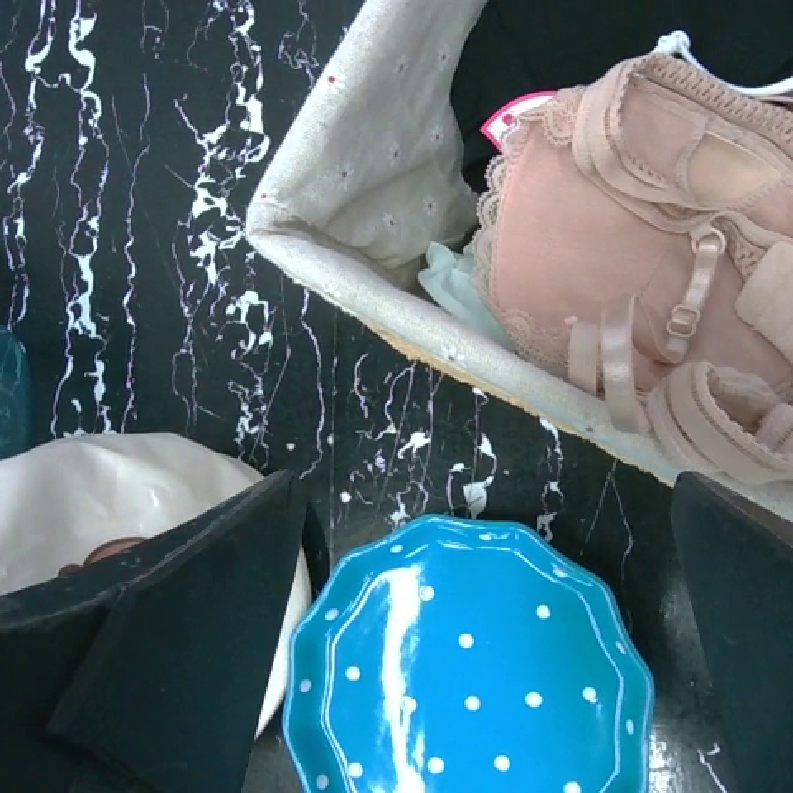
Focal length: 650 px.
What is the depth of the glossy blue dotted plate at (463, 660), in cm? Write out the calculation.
Actual size ≈ 18.6 cm
Edge pixels: (291, 655), (636, 655)
Size in the image = 636 - 291 = 345 px
Distance = focal length * actual size / size in the image = 650 * 18.6 / 345 = 35.0 cm
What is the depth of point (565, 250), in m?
0.247
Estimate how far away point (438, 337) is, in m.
0.201
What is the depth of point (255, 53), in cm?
45.5
